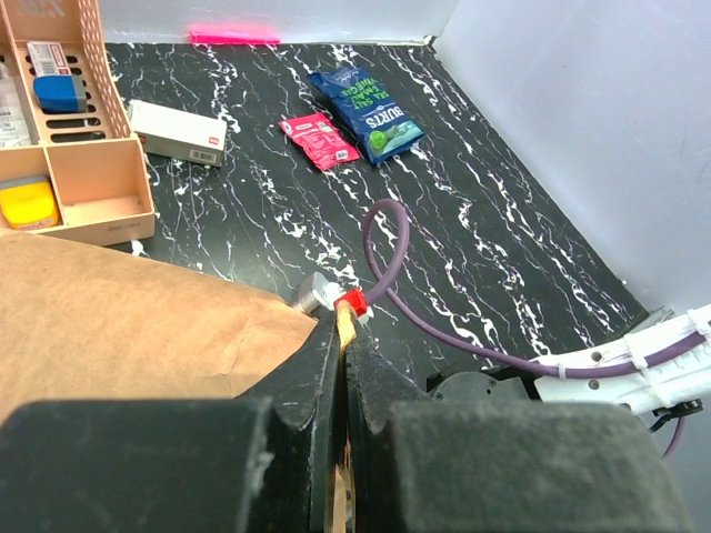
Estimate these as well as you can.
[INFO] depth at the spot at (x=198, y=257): 49.6 cm.
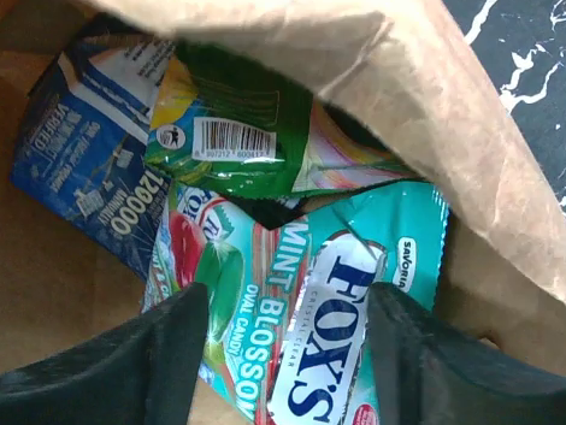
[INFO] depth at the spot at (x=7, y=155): 28.3 cm.
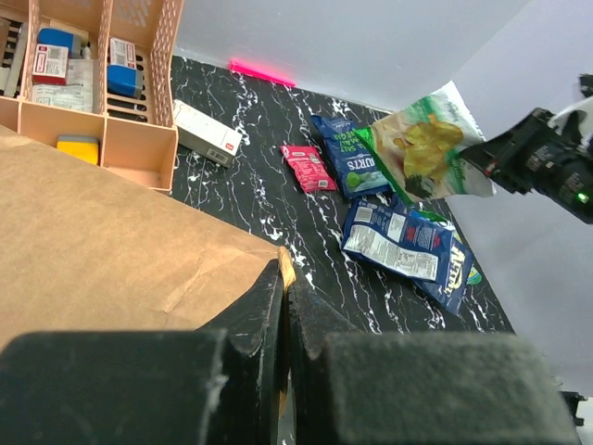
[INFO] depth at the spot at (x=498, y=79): 85.3 cm.
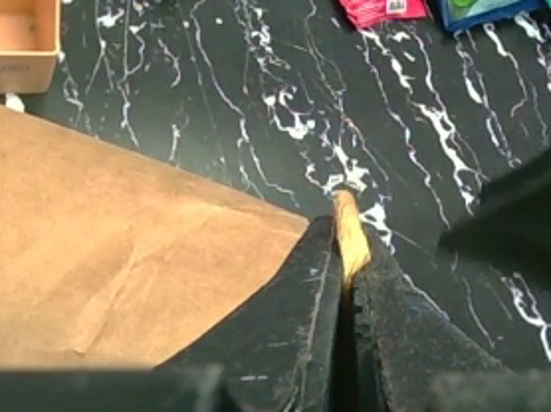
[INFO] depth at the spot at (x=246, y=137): 54.1 cm.
